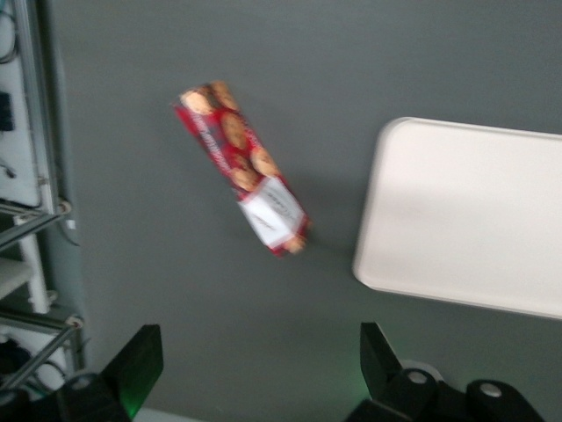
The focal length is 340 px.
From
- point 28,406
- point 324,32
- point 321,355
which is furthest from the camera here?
point 321,355

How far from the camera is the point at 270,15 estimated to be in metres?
0.408

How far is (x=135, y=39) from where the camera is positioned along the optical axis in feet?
1.435

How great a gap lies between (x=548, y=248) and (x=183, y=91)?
54.7cm

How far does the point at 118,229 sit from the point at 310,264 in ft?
1.029

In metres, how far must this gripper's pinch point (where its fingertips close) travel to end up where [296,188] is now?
0.336

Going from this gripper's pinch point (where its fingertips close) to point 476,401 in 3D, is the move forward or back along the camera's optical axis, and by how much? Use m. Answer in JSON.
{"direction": "back", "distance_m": 0.072}

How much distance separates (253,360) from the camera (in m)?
0.620

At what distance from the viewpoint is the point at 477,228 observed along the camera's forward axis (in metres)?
0.475

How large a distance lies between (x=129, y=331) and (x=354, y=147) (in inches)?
20.45

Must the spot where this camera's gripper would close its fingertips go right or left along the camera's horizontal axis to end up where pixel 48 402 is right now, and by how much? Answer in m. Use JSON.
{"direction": "left", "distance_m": 0.059}

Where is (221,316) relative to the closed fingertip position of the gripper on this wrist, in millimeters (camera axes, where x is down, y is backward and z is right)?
(121, -426, -95)

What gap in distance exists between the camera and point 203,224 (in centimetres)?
52.6

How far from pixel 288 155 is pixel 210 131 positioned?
0.121 meters

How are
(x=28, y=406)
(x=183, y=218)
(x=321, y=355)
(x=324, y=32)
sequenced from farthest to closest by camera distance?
(x=321, y=355)
(x=183, y=218)
(x=324, y=32)
(x=28, y=406)

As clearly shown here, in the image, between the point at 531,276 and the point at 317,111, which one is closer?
the point at 317,111

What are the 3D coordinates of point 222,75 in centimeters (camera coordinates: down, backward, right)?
(-18.2, -44.0, -7.9)

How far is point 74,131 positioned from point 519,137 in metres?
0.608

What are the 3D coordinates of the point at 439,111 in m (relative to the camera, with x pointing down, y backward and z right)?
(-0.130, -0.423, 0.195)

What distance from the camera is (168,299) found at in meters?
0.590

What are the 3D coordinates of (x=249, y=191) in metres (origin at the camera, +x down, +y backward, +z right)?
(-0.030, -0.415, -0.041)

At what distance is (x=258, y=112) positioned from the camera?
1.485ft

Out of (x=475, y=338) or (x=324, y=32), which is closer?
(x=324, y=32)

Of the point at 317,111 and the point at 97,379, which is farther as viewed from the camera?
the point at 317,111

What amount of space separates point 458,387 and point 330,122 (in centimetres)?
49.7

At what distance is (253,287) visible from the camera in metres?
0.560

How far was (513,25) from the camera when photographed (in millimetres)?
382
